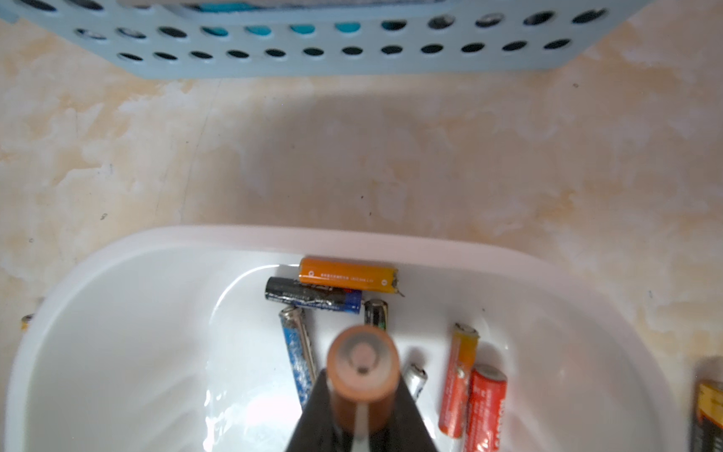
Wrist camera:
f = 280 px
Operator: How far from the camera would you say the spot at (123, 434) is, in metres? Leave out the unit.
Robot: 0.098
Operator: Find the distance between the spot at (108, 407) and the camera. (in metres) Leave out the unit.
Robot: 0.092
Operator: Guess how far the spot at (457, 218) is from the lens. (in metres) Leave out the unit.
Robot: 0.129
